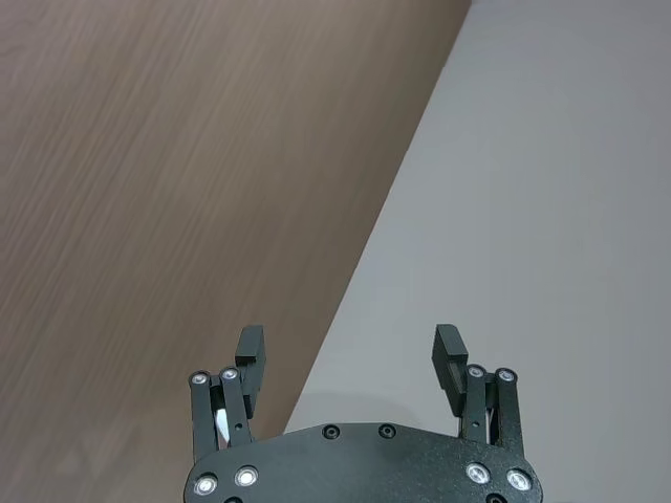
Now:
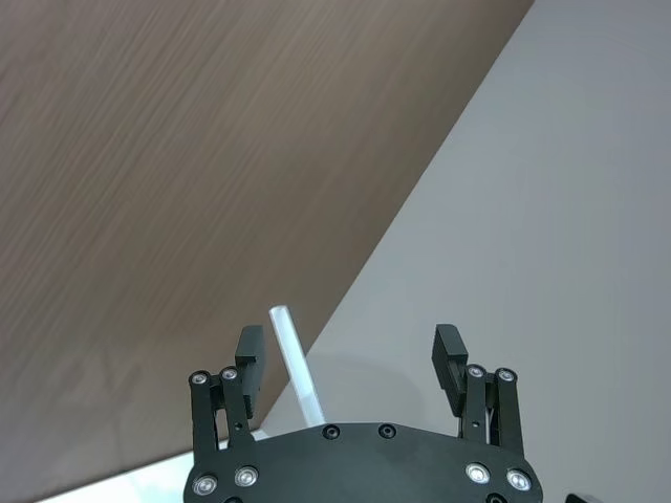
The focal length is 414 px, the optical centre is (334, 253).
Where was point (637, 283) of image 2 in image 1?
[606, 272]
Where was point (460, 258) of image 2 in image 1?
[435, 274]
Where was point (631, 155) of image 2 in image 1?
[577, 150]
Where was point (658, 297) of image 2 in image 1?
[628, 282]
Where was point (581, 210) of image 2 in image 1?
[540, 209]
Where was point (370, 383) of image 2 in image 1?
[367, 412]
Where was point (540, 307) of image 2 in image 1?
[519, 310]
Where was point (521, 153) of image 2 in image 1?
[475, 163]
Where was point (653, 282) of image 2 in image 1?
[621, 268]
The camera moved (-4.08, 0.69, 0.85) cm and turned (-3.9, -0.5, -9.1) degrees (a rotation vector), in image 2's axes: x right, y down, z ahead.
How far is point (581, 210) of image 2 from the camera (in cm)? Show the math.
In image 1: (540, 209)
Lens distortion: small
With the camera's turn undone = (540, 209) rotated by (3.9, 0.5, 9.1) degrees = (553, 214)
Parallax in x = 553 - 581 = -28 px
Pixels from centre = 553 - 334 = 219 px
Depth = (focal length * move right - pixels from centre * move ahead) / parallax = (414 * (-4.08) - 219 * 0.85) / (-28) = (-1689.12 - 186.15) / (-28) = -1875.27 / (-28) = 67.0 cm
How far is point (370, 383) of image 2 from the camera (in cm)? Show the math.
In image 1: (367, 412)
Lens distortion: small
With the camera's turn undone = (367, 412) rotated by (3.9, 0.5, 9.1) degrees = (347, 384)
Parallax in x = 347 - 370 = -23 px
Pixels from centre = 347 - 334 = 13 px
Depth = (focal length * move right - pixels from centre * move ahead) / parallax = (414 * (-4.08) - 13 * 0.85) / (-23) = (-1689.12 - 11.05) / (-23) = -1700.17 / (-23) = 73.9 cm
